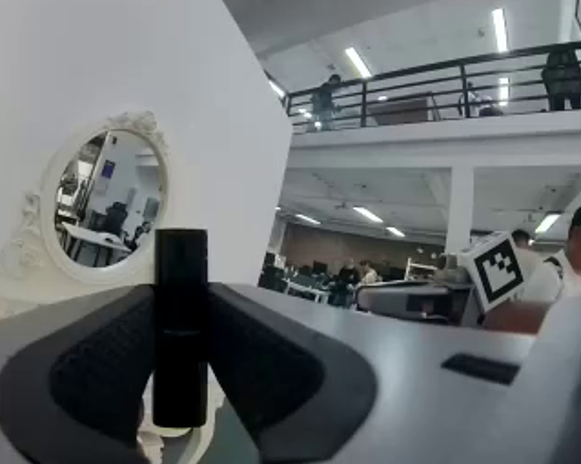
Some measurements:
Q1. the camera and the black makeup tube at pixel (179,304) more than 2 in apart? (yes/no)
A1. yes

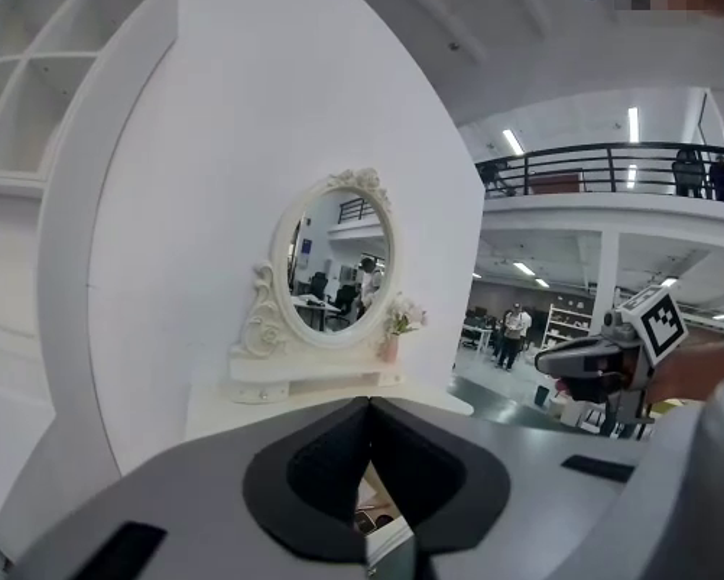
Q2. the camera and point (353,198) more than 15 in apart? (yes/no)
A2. yes

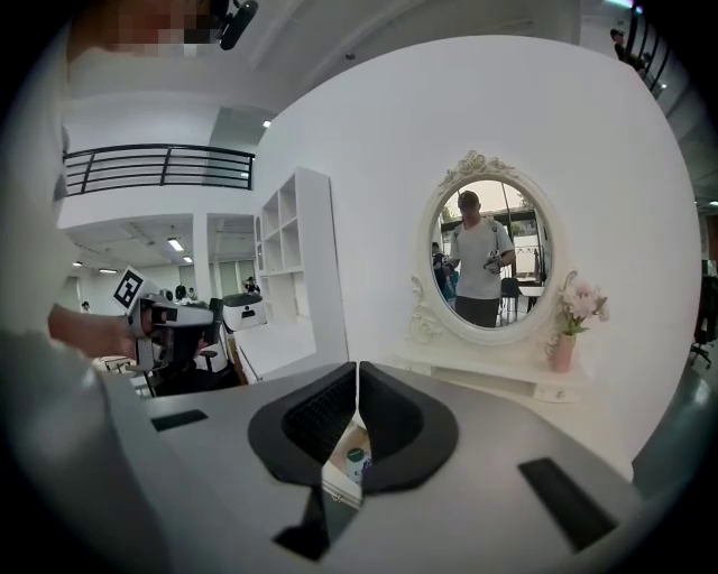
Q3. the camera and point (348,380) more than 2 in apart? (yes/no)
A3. yes

